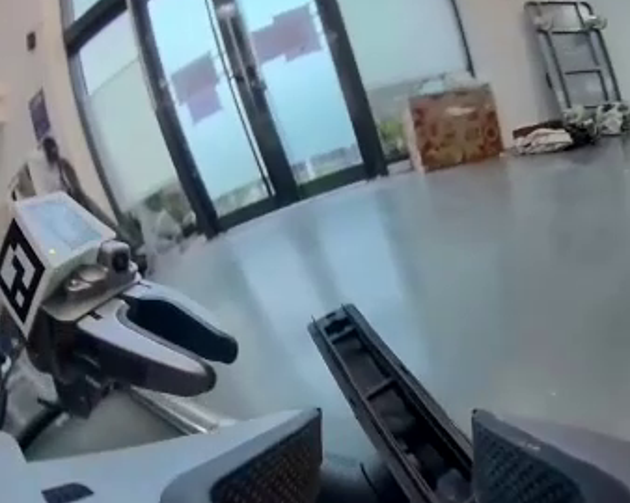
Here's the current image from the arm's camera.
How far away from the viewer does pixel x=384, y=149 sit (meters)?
2.165m
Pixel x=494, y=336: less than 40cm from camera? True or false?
true
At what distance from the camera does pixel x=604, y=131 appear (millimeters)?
1182mm
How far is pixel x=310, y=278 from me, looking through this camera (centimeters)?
64.2cm
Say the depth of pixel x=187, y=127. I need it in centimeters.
237.1cm
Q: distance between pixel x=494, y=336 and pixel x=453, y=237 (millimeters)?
335mm
